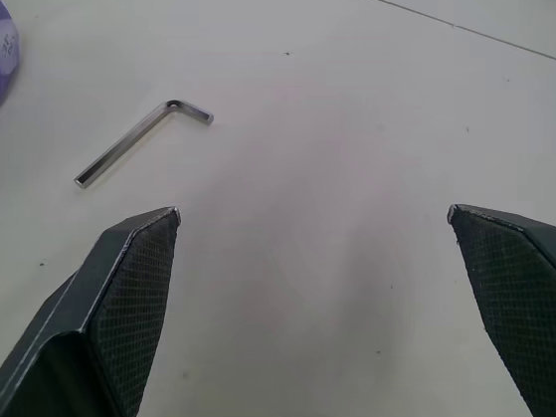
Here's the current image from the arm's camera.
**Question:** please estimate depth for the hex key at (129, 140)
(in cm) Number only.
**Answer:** 18.8

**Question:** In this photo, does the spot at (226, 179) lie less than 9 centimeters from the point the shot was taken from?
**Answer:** No

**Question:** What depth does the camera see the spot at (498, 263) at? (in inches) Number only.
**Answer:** 3.3

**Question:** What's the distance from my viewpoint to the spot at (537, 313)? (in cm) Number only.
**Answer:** 7.2

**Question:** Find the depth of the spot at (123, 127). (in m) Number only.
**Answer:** 0.193

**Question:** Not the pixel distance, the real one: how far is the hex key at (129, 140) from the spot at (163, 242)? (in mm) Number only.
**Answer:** 115

